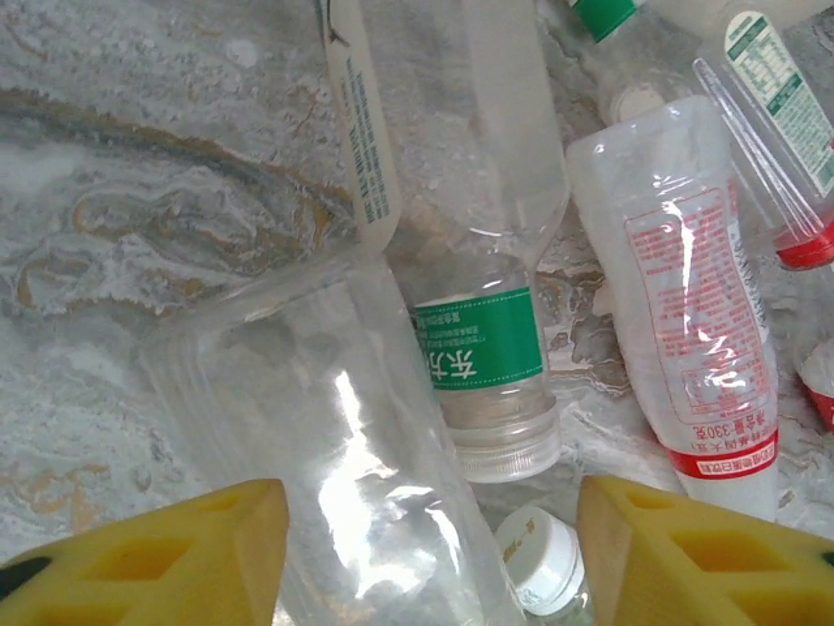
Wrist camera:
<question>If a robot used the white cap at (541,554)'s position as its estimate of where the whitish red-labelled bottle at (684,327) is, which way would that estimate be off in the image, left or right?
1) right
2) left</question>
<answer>2</answer>
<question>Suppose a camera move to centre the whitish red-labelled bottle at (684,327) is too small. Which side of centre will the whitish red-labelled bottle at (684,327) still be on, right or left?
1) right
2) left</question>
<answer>1</answer>
